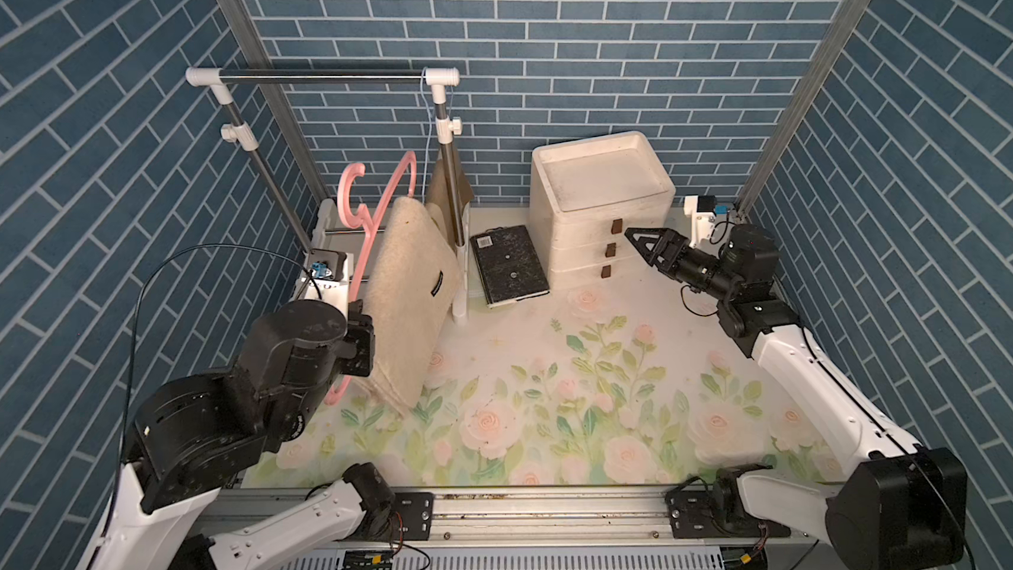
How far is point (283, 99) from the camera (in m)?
0.99
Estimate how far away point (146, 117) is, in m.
0.66
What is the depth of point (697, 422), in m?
0.86
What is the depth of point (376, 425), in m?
0.85
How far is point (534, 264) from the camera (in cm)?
108.2
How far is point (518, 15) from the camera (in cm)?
87.1
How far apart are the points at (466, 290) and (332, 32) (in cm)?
61.6
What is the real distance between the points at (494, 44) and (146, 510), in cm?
88.3
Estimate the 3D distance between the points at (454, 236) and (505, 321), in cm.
23.4
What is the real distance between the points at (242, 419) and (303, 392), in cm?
5.2
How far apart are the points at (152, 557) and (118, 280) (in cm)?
41.9
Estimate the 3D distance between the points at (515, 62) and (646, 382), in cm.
73.5
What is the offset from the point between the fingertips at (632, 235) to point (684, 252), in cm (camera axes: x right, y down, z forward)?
6.4, 2.8, -7.7
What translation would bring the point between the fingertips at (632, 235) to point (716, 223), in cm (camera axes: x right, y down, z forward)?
12.1, -1.9, -6.2
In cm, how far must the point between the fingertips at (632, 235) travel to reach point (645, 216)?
19.0
